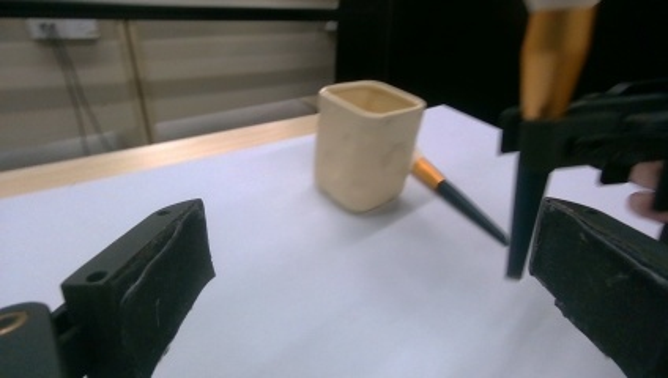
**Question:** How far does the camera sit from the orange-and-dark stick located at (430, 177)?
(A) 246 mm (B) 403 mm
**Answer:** (B) 403 mm

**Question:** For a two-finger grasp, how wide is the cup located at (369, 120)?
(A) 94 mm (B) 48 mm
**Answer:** (A) 94 mm

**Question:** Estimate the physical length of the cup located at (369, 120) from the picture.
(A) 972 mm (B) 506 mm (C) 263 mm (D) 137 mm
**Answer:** (D) 137 mm

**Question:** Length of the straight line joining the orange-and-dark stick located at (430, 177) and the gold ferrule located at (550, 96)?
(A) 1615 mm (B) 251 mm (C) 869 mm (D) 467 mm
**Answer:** (B) 251 mm

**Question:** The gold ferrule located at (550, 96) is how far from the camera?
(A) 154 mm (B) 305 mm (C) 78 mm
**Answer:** (A) 154 mm

